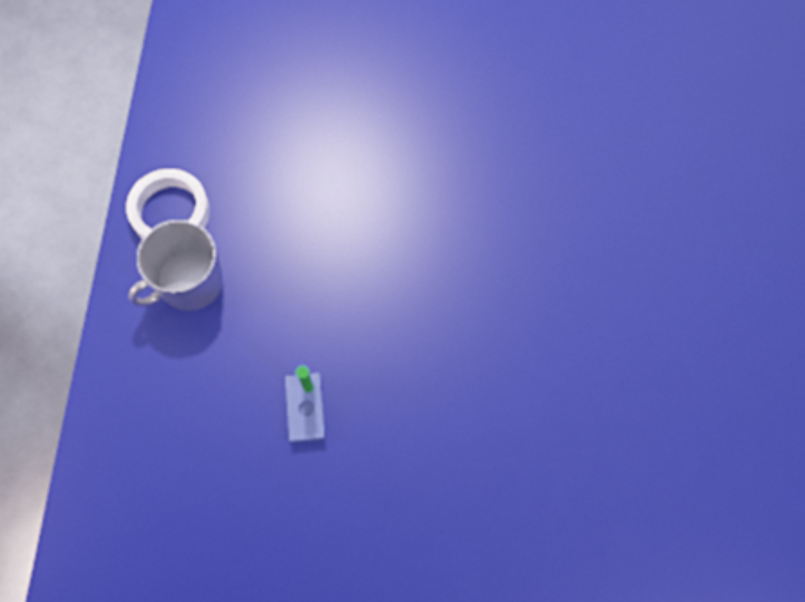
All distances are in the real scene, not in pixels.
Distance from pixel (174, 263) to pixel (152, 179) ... 11.0 centimetres
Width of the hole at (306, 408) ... 2.0 centimetres
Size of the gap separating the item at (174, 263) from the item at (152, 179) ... 0.7 centimetres
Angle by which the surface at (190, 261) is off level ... 2 deg
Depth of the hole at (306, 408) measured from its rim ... 0.7 centimetres
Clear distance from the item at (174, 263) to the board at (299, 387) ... 13.7 centimetres
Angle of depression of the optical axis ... 69 deg
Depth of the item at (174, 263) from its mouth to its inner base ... 7.2 centimetres
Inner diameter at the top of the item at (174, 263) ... 8.7 centimetres
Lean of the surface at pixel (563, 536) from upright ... 90 deg
